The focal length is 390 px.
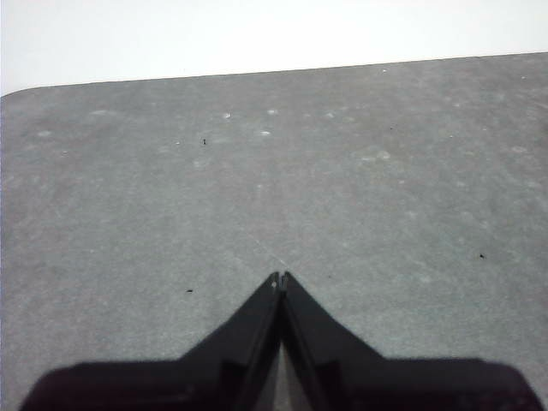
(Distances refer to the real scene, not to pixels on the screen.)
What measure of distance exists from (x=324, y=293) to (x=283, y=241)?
6.3cm

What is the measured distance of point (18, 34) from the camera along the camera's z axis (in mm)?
617

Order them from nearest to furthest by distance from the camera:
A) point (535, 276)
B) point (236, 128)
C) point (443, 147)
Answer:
point (535, 276) → point (443, 147) → point (236, 128)

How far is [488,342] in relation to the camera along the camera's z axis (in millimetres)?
234

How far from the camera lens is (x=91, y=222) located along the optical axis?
1.139ft

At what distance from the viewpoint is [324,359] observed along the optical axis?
0.078 metres

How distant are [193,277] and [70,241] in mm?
119

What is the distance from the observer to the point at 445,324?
9.67 inches

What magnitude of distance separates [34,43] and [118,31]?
0.439ft

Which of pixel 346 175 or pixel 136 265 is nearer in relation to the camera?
pixel 136 265

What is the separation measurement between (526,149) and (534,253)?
0.617 ft

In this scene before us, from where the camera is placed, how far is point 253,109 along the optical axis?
0.566 m

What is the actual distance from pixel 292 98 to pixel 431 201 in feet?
1.031

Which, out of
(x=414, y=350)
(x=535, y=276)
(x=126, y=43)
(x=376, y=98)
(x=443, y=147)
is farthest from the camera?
(x=126, y=43)

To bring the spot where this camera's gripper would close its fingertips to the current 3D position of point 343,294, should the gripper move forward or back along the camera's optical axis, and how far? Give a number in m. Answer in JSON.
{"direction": "forward", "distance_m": 0.135}

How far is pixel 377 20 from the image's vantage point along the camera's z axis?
0.700m

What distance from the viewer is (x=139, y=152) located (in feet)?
1.506

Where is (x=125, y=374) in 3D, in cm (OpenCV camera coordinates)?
(-2.2, 2.4, 5.5)

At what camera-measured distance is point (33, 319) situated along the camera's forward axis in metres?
0.258

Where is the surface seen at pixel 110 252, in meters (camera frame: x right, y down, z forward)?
(-0.136, 0.037, 0.312)

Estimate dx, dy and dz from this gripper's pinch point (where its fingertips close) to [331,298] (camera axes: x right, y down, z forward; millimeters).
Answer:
(35, 36, 133)

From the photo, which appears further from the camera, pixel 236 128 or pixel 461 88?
pixel 461 88

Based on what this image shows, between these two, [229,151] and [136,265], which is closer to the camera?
[136,265]

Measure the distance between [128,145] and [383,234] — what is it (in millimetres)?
329

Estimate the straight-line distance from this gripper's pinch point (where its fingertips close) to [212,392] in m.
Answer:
0.081

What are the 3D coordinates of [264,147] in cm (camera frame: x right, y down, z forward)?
(-1.9, -6.9, 46.0)

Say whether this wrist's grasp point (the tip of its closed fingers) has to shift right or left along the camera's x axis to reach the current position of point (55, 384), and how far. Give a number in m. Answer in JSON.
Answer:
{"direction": "left", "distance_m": 0.031}
